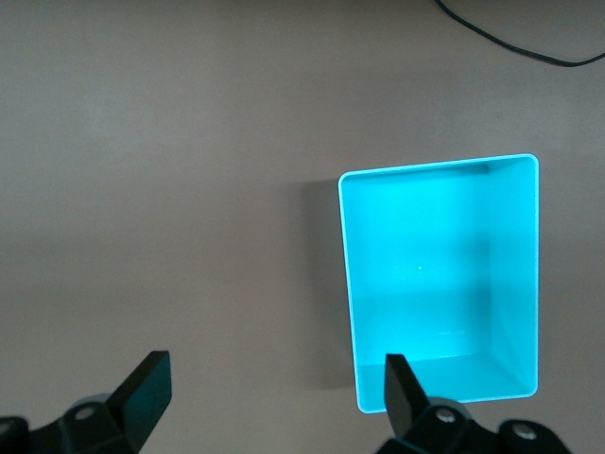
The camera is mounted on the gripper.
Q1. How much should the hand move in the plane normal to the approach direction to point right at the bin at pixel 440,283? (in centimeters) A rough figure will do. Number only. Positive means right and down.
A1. 22, 7

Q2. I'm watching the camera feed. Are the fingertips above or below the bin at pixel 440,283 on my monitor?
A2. below

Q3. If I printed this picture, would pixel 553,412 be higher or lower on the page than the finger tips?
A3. lower

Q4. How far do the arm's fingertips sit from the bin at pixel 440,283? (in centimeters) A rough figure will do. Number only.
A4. 44

